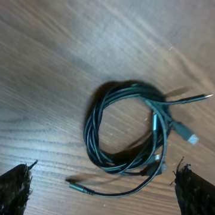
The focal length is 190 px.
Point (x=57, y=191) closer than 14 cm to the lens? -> no
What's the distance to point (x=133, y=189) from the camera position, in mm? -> Approximately 306 mm.
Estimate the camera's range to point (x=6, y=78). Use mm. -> Approximately 210 mm.
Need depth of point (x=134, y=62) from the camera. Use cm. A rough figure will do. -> 23 cm or so.
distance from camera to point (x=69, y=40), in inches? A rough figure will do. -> Roughly 8 in.
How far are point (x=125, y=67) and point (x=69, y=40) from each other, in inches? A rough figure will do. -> Around 3 in, point to point.
